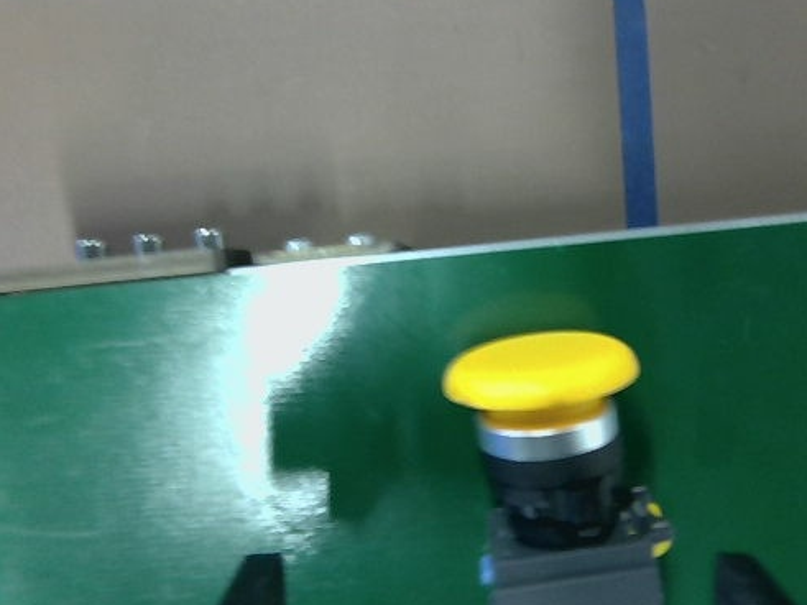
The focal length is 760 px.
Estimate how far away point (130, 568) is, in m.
0.183
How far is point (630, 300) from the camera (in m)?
0.176
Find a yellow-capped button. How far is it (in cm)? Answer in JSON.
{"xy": [554, 370], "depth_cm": 16.6}
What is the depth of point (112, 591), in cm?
18.3
